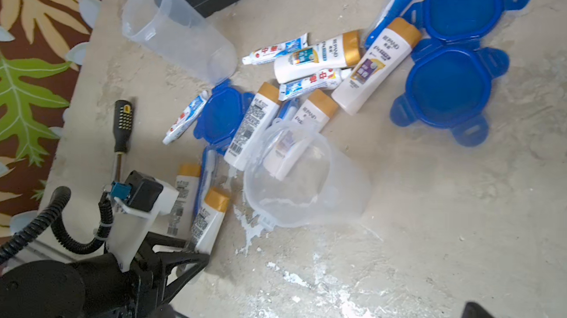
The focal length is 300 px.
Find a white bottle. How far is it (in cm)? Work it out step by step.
Pixel: (263, 107)
Edge pixels: (233, 166), (275, 86)
Apparent span = √((275 − 233)² + (166 − 86)²) = 90 px
Physical span ≈ 11.7 cm
Depth = focal length × physical span / apparent span = 300 × 11.7 / 90 = 39.0 cm
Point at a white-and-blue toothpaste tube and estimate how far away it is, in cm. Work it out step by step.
Pixel: (260, 57)
Edge pixels: (243, 63), (307, 41)
Apparent span = √((307 − 243)² + (63 − 41)²) = 68 px
Physical span ≈ 10.4 cm
Depth = focal length × physical span / apparent span = 300 × 10.4 / 68 = 45.9 cm
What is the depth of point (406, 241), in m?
0.319
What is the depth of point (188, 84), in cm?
51.7
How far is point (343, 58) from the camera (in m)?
0.372
